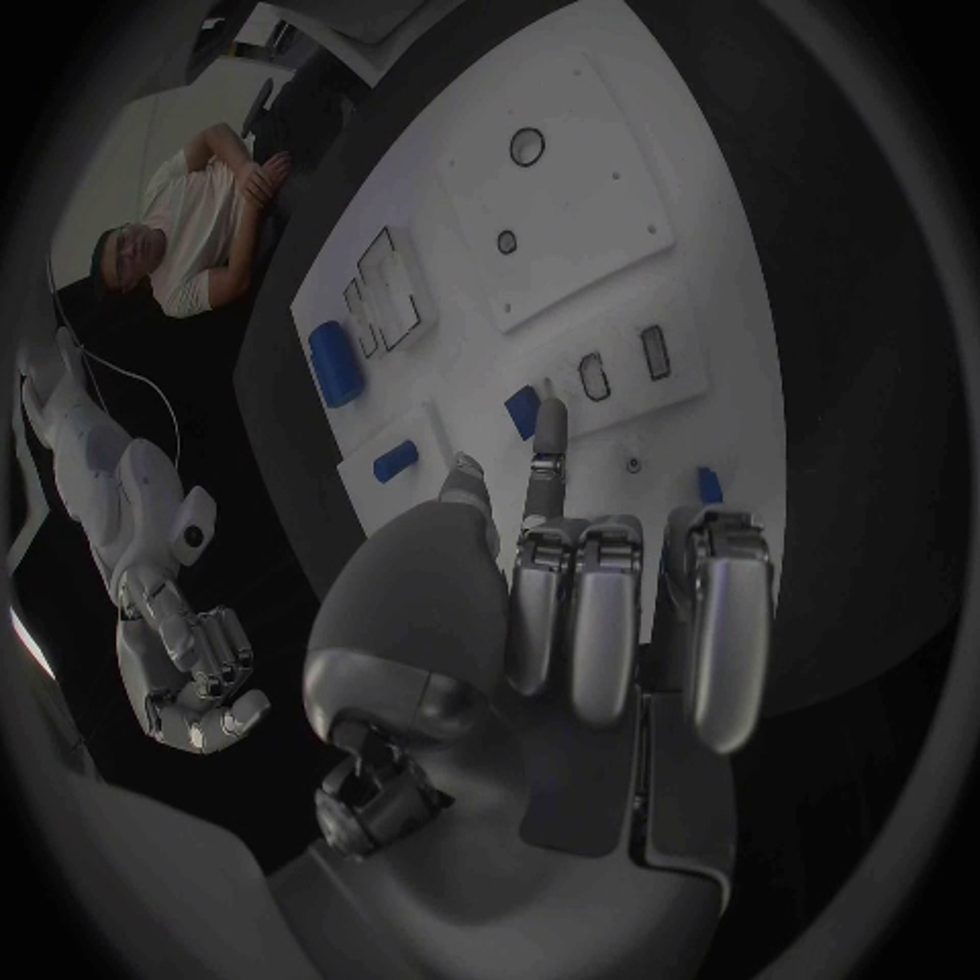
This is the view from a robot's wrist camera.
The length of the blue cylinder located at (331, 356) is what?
61 mm.
